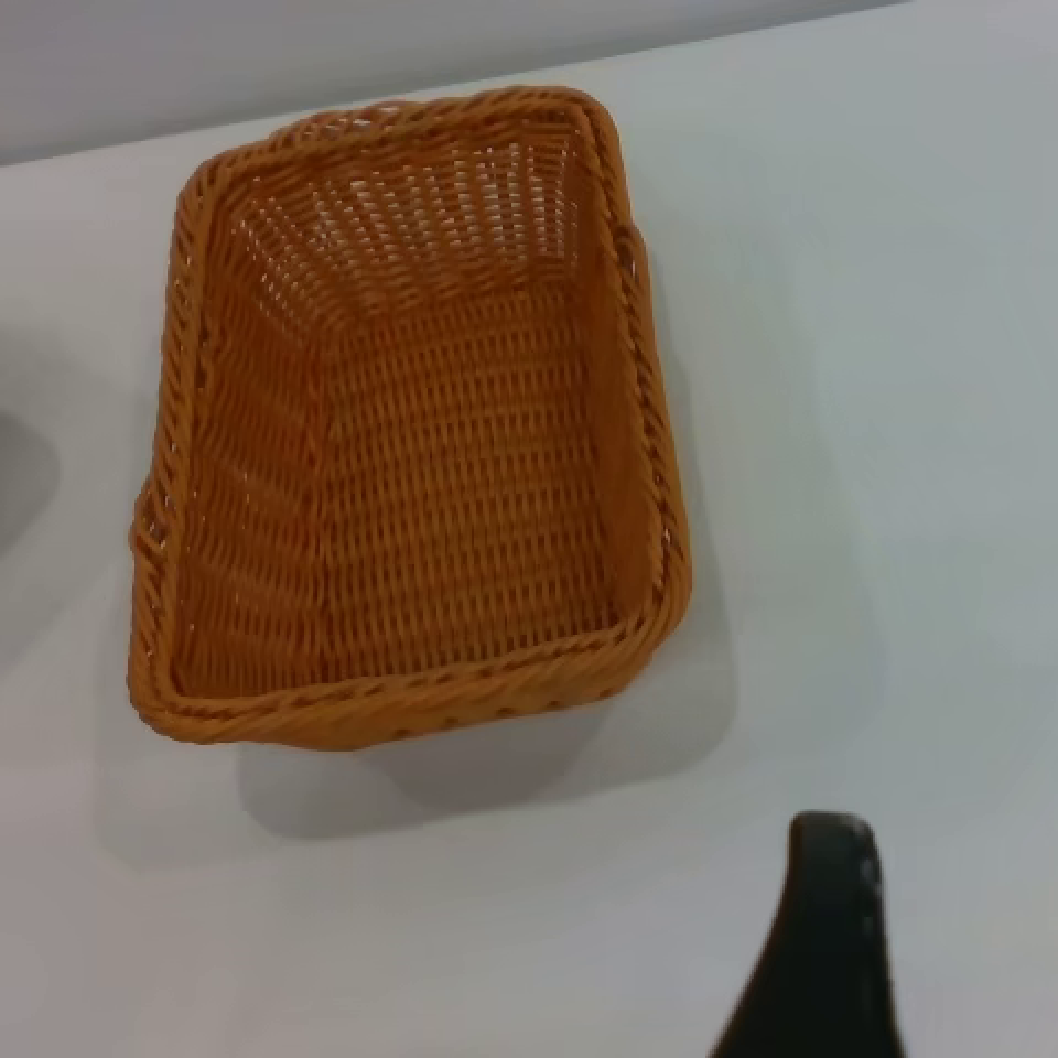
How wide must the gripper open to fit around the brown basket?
20.2 centimetres
